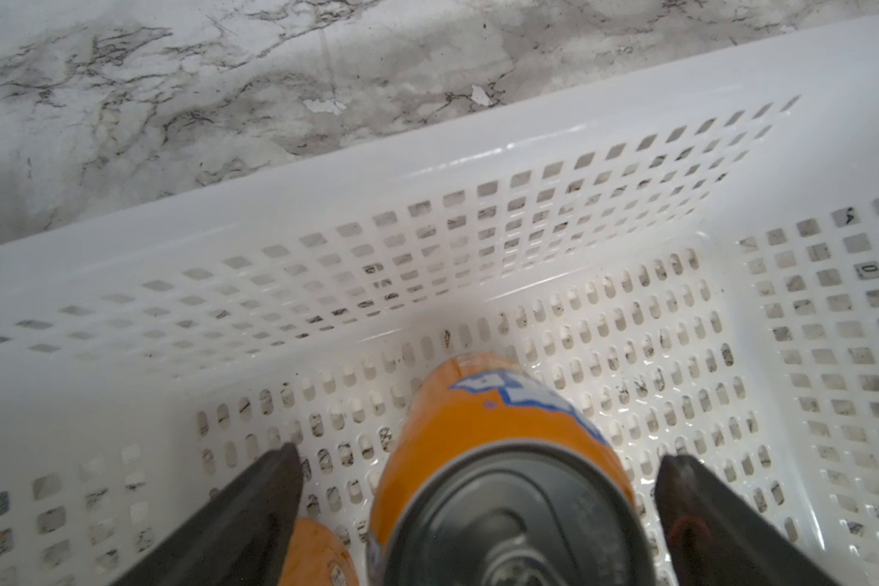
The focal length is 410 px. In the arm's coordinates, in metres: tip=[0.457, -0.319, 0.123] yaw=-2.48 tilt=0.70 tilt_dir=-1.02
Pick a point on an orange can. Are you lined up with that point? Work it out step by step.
Orange can: pixel (505, 497)
Going straight down, the gripper lands at: (477, 472)
Error right in the image: about 0.004 m
Error up in the image: about 0.001 m
Image right, in the arm's axes = (cos(yaw), sin(yaw)) = (cos(-2.48), sin(-2.48)) = (-0.789, -0.614)
Image up, in the arm's axes = (-sin(yaw), cos(yaw)) = (0.614, -0.789)
Move = error right * image right + error up * image up = 0.004 * (-0.789, -0.614) + 0.001 * (0.614, -0.789) = (-0.003, -0.003) m
Target = tip + move = (0.457, -0.319) + (-0.003, -0.003) = (0.454, -0.322) m
Length of the move = sqrt((-0.003)^2 + (-0.003)^2) = 0.004 m
Lined up (within 0.02 m)? 0.004 < 0.02, so yes
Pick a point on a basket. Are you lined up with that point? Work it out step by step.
Basket: pixel (742, 236)
Going straight down, the gripper lands at: (477, 472)
Error right in the image: about 0.135 m
Error up in the image: about 0.074 m
Image right, in the arm's axes = (cos(yaw), sin(yaw)) = (cos(-2.48), sin(-2.48)) = (-0.789, -0.614)
Image up, in the arm's axes = (-sin(yaw), cos(yaw)) = (0.614, -0.789)
Move = error right * image right + error up * image up = 0.135 * (-0.789, -0.614) + 0.074 * (0.614, -0.789) = (-0.061, -0.141) m
Target = tip + move = (0.457, -0.319) + (-0.061, -0.141) = (0.396, -0.460) m
Length of the move = sqrt((-0.061)^2 + (-0.141)^2) = 0.154 m
Lined up (within 0.02 m)? 0.154 >= 0.02, so no
